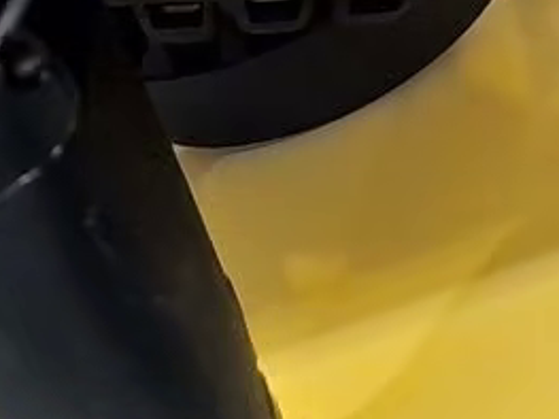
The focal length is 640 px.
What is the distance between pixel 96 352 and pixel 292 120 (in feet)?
0.32

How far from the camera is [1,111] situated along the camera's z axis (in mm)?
57

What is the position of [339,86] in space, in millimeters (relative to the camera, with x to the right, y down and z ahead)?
(13, -29, 153)

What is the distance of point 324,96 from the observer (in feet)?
0.50

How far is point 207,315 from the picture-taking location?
0.07m

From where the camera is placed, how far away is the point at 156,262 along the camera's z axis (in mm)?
69

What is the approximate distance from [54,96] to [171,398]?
36 mm

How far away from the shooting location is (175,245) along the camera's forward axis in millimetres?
71

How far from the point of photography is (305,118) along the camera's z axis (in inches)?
6.01

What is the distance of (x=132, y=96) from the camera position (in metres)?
0.07

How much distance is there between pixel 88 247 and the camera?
0.06 meters

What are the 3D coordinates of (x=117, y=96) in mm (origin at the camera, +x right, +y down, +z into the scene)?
(-17, -12, 66)

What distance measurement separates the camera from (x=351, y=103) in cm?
15.5

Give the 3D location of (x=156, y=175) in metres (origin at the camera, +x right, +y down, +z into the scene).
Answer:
(-0.014, -0.004, 0.070)
